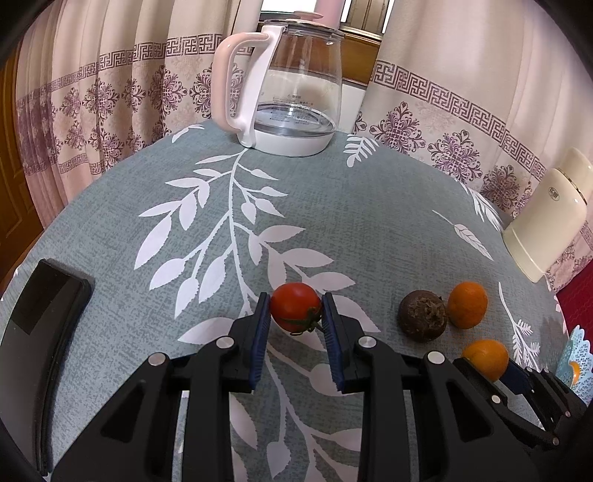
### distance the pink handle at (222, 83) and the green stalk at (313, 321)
24.2 cm

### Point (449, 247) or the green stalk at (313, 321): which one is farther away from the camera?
Point (449, 247)

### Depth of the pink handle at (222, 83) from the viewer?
19.3 cm

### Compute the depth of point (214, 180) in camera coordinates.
21.3 cm

